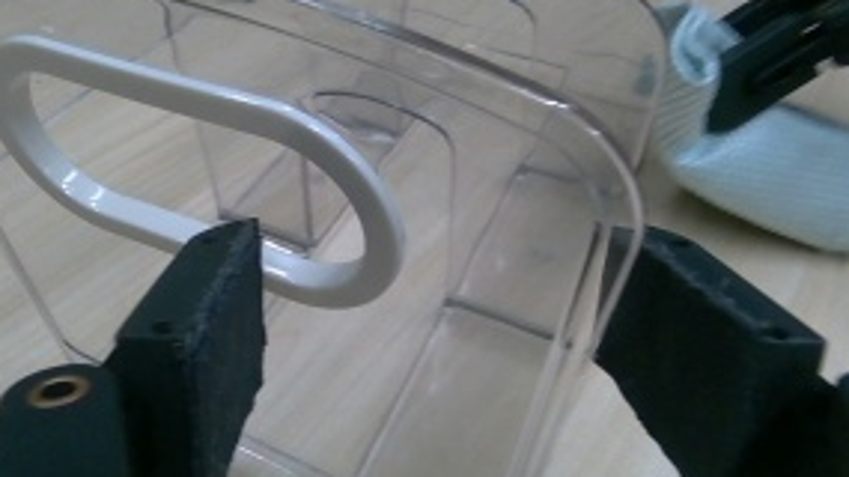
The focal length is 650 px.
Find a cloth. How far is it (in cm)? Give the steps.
Pixel: (793, 171)
Edges: (717, 205), (792, 108)
Span in pixels = sqrt((792 - 717)**2 + (205 - 108)**2) = 123 px
Physical span ~ 4.2 cm
Distance from the camera = focal length * physical span / span in pixels = 650 * 4.2 / 123 = 22.2 cm
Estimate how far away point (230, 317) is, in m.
0.079
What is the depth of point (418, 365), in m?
0.212
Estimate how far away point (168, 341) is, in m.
0.068
